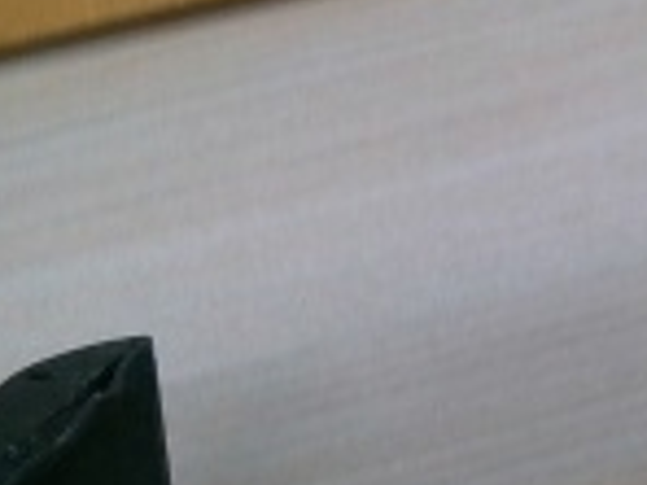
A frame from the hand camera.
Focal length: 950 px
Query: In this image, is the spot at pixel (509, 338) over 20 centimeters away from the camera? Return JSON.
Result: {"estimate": false}
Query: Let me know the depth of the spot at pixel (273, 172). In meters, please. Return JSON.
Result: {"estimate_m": 0.144}
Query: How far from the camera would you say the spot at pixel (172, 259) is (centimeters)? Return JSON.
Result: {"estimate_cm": 14.0}
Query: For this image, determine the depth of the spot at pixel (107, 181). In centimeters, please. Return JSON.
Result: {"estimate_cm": 14.7}
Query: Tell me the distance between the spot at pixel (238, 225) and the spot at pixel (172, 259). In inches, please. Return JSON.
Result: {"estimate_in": 0.4}
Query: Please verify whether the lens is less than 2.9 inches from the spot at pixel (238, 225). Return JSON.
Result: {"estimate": false}
